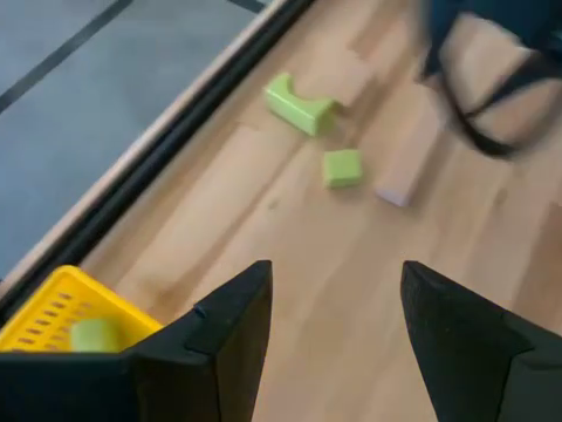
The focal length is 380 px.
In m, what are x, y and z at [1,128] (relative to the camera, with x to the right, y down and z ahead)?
(-1.111, -0.329, 1.585)

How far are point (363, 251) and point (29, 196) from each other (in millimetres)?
1489

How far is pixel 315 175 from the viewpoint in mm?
355

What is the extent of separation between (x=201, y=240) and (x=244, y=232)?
0.037m

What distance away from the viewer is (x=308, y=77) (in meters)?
0.407

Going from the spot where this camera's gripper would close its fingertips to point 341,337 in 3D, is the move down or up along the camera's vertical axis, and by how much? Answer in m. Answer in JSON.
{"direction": "down", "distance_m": 0.079}

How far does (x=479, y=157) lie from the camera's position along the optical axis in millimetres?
352

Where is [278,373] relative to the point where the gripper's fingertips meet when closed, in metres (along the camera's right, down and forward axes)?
(-0.020, 0.103, 0.178)

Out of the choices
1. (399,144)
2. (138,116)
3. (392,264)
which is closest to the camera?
(392,264)

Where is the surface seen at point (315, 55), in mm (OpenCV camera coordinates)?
(39, -172, 420)

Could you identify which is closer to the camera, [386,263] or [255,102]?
[386,263]

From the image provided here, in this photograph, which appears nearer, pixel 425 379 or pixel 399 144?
pixel 425 379

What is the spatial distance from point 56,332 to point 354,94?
33.5cm

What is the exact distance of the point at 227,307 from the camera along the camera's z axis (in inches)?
2.98

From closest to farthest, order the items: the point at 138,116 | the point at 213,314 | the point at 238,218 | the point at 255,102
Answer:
1. the point at 213,314
2. the point at 238,218
3. the point at 255,102
4. the point at 138,116

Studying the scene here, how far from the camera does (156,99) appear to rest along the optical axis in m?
1.600

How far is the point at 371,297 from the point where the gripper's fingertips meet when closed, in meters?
0.210

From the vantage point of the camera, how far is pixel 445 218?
1.077ft

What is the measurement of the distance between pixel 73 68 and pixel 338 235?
179.0cm

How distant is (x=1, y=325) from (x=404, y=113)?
391 mm

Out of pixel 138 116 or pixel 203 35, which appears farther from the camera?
pixel 203 35

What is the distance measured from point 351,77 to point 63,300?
1.091ft

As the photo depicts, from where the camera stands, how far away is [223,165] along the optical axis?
14.39 inches

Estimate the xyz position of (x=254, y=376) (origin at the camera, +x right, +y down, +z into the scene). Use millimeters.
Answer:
(-6, 37, 84)

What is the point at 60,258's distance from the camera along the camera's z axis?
323 millimetres

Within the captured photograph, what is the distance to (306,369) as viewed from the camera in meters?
0.285

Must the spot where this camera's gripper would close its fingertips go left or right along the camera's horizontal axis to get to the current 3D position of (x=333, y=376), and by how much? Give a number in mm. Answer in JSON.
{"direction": "right", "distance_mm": 21}
